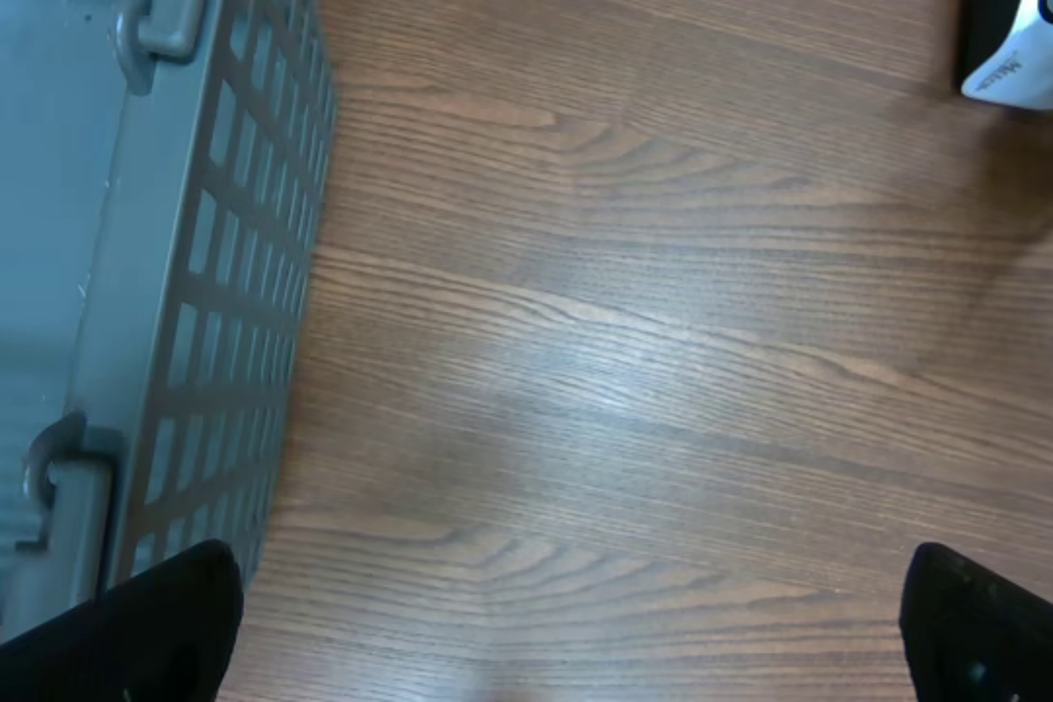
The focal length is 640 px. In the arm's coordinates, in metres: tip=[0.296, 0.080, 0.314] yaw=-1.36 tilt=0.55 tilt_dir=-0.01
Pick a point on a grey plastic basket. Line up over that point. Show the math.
Grey plastic basket: at (133, 147)
Going straight down, the gripper lands at: (497, 442)
Gap right in the image: about -0.107 m
Gap up in the image: about 0.096 m
Image right, in the arm's axes = (cos(yaw), sin(yaw)) = (cos(-1.36), sin(-1.36)) = (0.209, -0.978)
Image up, in the arm's axes = (-sin(yaw), cos(yaw)) = (0.978, 0.209)
Move = gap right * image right + gap up * image up = -0.107 * (0.209, -0.978) + 0.096 * (0.978, 0.209) = (0.072, 0.125) m
Goal = tip + move = (0.296, 0.080) + (0.072, 0.125) = (0.368, 0.205) m
Length of the move = sqrt(0.072^2 + 0.125^2) = 0.144 m
Lined up to begin with (within 0.02 m)? 0.144 >= 0.02, so no
